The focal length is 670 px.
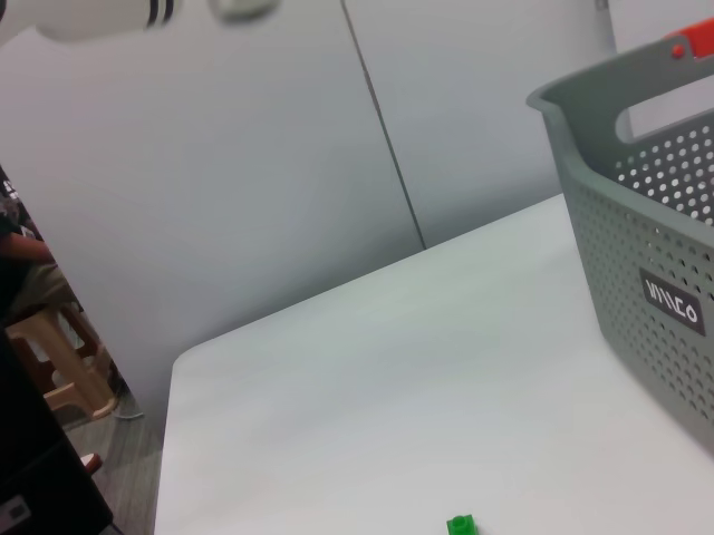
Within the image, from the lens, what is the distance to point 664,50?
1.586 ft

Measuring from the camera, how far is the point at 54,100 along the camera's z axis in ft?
2.257

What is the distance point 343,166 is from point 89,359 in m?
1.653

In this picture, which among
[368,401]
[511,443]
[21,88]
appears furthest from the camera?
[21,88]

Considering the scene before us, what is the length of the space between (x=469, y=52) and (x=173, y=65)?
1.073 feet

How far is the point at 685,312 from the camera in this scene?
342mm

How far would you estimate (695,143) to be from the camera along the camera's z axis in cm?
51.0

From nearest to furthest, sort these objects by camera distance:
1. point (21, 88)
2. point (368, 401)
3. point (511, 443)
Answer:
1. point (511, 443)
2. point (368, 401)
3. point (21, 88)

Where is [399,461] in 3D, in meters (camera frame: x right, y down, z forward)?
(0.025, 0.134, 0.474)

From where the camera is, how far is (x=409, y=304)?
67.9 cm

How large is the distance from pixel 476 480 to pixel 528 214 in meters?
0.421

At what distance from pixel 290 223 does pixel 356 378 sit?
25.6 cm

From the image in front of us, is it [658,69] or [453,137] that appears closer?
[658,69]

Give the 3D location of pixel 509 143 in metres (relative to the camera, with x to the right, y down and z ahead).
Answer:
(0.175, -0.153, 0.819)

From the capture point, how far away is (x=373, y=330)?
2.157ft

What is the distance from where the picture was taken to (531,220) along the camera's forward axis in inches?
30.18

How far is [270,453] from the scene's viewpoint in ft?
1.760

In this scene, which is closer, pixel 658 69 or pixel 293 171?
pixel 658 69

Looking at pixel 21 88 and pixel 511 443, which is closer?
pixel 511 443

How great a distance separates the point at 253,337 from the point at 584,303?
0.353 meters

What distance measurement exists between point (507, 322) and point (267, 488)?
242 mm

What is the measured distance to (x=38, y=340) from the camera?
1.954m

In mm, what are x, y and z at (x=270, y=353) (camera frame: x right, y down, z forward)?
(-96, 86, 690)
